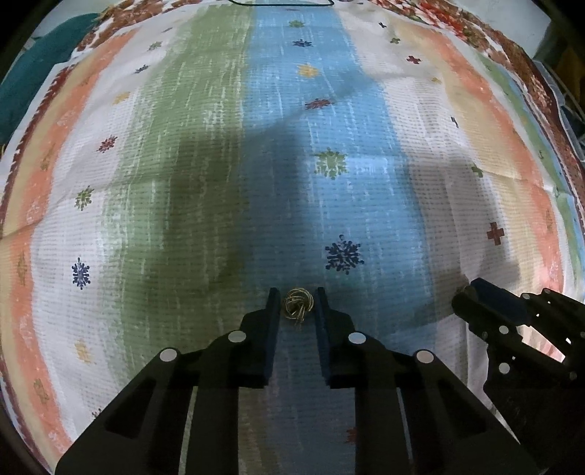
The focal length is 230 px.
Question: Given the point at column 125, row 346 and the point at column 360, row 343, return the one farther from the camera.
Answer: The point at column 125, row 346.

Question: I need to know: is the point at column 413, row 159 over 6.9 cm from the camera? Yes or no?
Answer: Yes.

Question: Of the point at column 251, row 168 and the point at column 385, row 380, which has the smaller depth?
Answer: The point at column 385, row 380.

